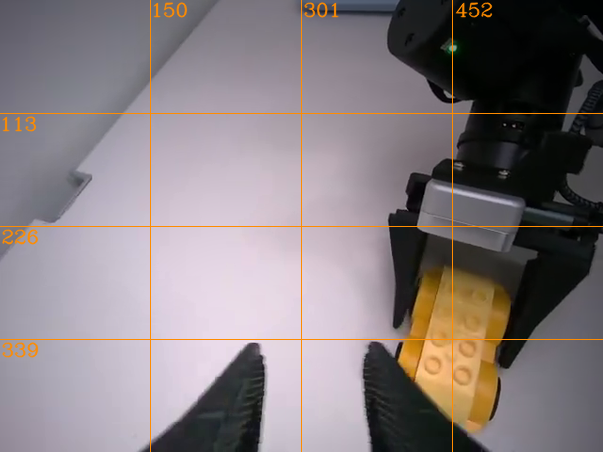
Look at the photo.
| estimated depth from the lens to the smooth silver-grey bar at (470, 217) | 0.173m. |
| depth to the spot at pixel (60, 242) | 0.362m. |
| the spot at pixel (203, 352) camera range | 0.277m. |
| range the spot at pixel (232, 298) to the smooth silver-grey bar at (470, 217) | 0.195m. |
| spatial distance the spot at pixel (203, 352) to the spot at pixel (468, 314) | 0.189m. |
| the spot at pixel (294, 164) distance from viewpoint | 0.361m. |
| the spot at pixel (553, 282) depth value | 0.200m. |
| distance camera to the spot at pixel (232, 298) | 0.296m. |
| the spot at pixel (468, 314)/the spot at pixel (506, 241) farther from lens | The spot at pixel (468, 314). |
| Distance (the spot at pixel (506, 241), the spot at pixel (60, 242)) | 0.390m. |
